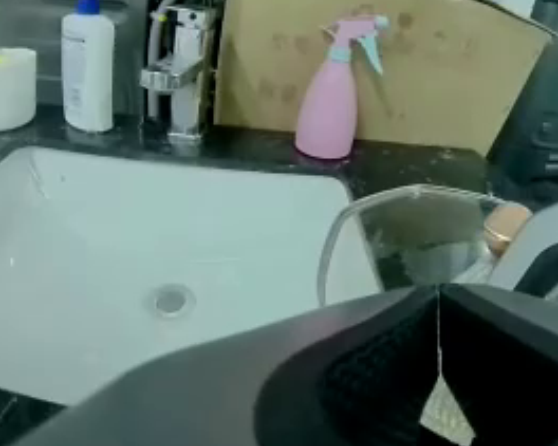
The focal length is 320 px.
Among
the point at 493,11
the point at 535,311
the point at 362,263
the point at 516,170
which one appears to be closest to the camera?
the point at 535,311

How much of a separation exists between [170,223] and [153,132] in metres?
0.133

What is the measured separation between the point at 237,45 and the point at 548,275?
46.4 centimetres

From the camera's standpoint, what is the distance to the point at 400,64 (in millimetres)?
417

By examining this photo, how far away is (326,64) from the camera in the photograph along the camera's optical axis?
398mm

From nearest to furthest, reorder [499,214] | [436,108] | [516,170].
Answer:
[499,214]
[436,108]
[516,170]

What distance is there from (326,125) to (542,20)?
34.76 inches

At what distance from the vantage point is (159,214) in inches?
17.40

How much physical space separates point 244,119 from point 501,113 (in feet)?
1.544

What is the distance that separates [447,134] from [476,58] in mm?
156

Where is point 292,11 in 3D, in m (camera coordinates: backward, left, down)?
(-0.386, 0.002, -0.279)

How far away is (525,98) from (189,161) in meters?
0.974

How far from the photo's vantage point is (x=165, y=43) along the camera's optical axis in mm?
694

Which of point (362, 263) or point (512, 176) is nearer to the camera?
point (362, 263)

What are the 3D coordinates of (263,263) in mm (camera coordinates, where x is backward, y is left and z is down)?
(-404, 19, 47)

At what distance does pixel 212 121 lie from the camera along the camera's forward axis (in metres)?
0.515

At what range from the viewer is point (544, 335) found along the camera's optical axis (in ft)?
0.185

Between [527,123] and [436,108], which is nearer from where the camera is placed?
[436,108]

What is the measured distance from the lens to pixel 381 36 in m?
0.390

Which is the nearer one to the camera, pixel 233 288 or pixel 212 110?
pixel 233 288

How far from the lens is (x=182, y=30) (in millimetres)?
377

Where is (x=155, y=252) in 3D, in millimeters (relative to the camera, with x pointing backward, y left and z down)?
(-445, 157, 40)

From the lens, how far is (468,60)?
1.307 ft
